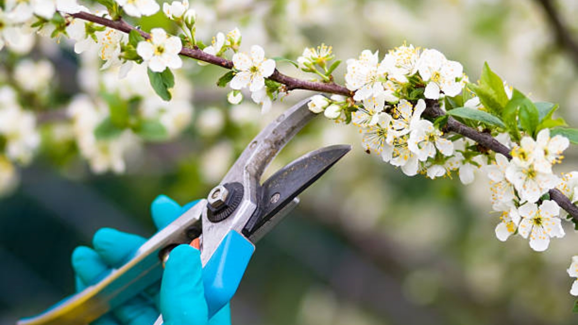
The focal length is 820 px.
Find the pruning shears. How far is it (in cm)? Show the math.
Pixel: (214, 225)
Endpoints: (20, 322), (350, 147)
Size in the image = √((350 - 20)² + (322 - 147)²) = 374 px
Physical size ≈ 17.9 cm
Depth = focal length · physical size / size in the image = 820 · 17.9 / 374 = 39.2 cm
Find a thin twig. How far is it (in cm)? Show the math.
Pixel: (225, 63)
Endpoints: (70, 14), (350, 95)
Size in the image = √((350 - 70)² + (95 - 14)²) = 291 px
Physical size ≈ 12.2 cm
Depth = focal length · physical size / size in the image = 820 · 12.2 / 291 = 34.4 cm
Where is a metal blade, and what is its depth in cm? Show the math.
Pixel: (291, 186)
Endpoints: (243, 231), (346, 144)
Size in the image = √((346 - 243)² + (231 - 144)²) = 135 px
Physical size ≈ 6.3 cm
Depth = focal length · physical size / size in the image = 820 · 6.3 / 135 = 38.3 cm
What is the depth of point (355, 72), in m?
0.337
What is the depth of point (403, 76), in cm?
33.6
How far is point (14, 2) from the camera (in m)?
0.313
